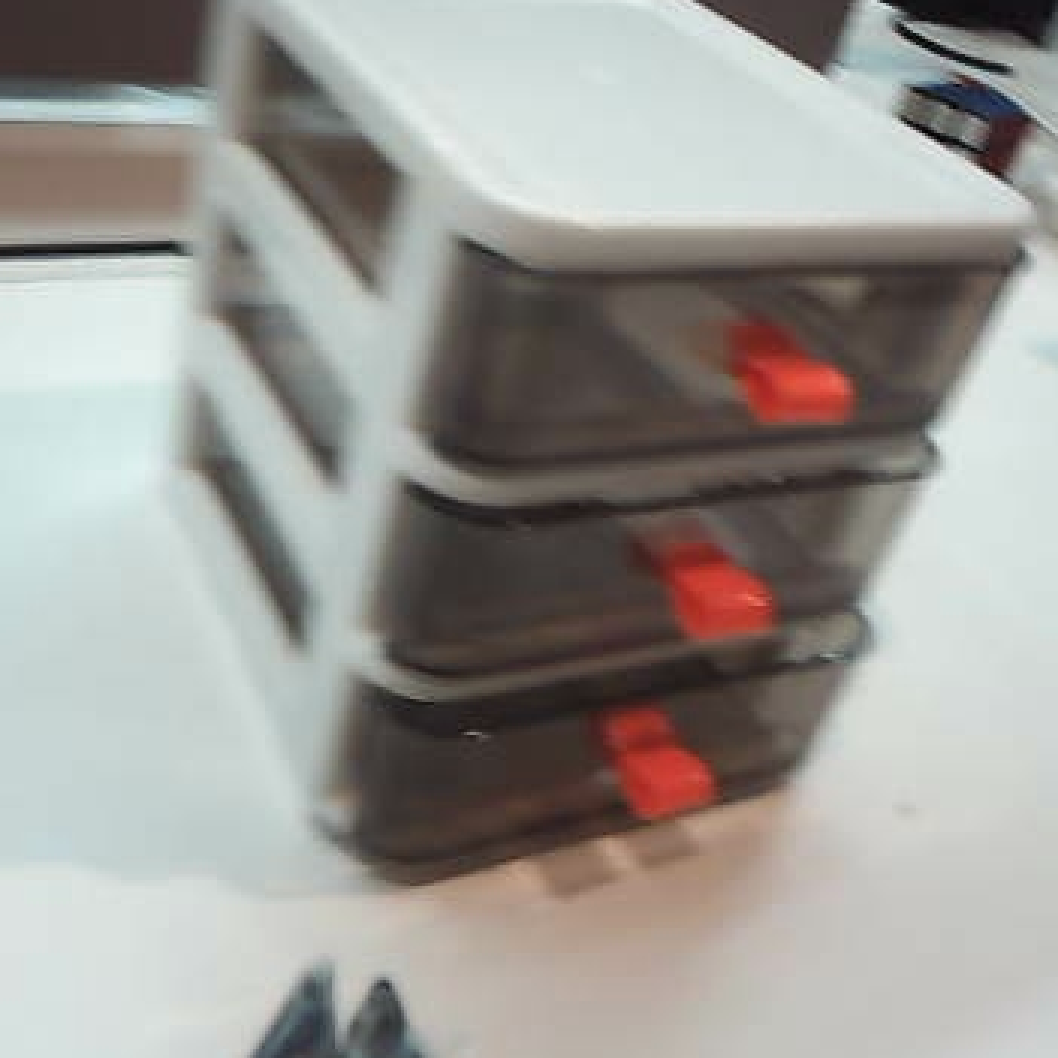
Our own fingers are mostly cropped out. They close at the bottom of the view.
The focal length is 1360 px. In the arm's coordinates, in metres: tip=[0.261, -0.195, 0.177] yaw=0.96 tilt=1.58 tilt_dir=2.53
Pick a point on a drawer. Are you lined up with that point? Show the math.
Drawer: at (595, 396)
Going straight down, the gripper lands: below the image
Error right in the image ≈ 0.033 m
Error up in the image ≈ 0.166 m
Image right, in the arm's axes = (cos(yaw), sin(yaw)) = (cos(0.96), sin(0.96)) = (0.574, 0.819)
Image up, in the arm's axes = (-sin(yaw), cos(yaw)) = (-0.819, 0.574)
Move = error right × image right + error up × image up = 0.033 × (0.574, 0.819) + 0.166 × (-0.819, 0.574) = (-0.117, 0.122) m
New position = tip + move = (0.261, -0.195) + (-0.117, 0.122) = (0.144, -0.073) m
Length of the move = √((-0.117)² + 0.122²) = 0.169 m
Lined up (within 0.02 m)? 0.169 ≥ 0.02, so no
